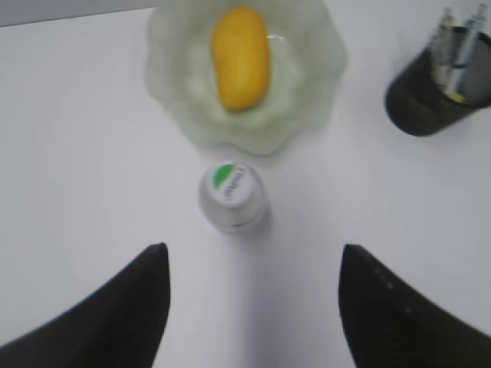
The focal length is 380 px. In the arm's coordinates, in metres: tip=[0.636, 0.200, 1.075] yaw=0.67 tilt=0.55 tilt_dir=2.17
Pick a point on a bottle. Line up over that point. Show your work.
Bottle: at (234, 205)
Where the gripper would land: (237, 248)
Offset right in the image ≈ -0.005 m
Offset up in the image ≈ 0.032 m
Image right, in the arm's axes = (cos(yaw), sin(yaw)) = (cos(0.67), sin(0.67)) = (0.784, 0.621)
Image up, in the arm's axes = (-sin(yaw), cos(yaw)) = (-0.621, 0.784)
Move = offset right × image right + offset up × image up = -0.005 × (0.784, 0.621) + 0.032 × (-0.621, 0.784) = (-0.024, 0.022) m
Goal = tip + move = (0.636, 0.200) + (-0.024, 0.022) = (0.612, 0.222) m
Length of the move = √((-0.024)² + 0.022²) = 0.033 m
Lined up before the move (within 0.02 m)? 0.033 ≥ 0.02, so no
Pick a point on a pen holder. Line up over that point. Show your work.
Pen holder: at (418, 107)
Where the gripper would land: (237, 248)
Offset right in the image ≈ 0.189 m
Offset up in the image ≈ 0.148 m
Image right, in the arm's axes = (cos(yaw), sin(yaw)) = (cos(0.67), sin(0.67)) = (0.784, 0.621)
Image up, in the arm's axes = (-sin(yaw), cos(yaw)) = (-0.621, 0.784)
Move = offset right × image right + offset up × image up = 0.189 × (0.784, 0.621) + 0.148 × (-0.621, 0.784) = (0.056, 0.233) m
Goal = tip + move = (0.636, 0.200) + (0.056, 0.233) = (0.692, 0.433) m
Length of the move = √(0.056² + 0.233²) = 0.240 m
Lined up before the move (within 0.02 m)? 0.240 ≥ 0.02, so no
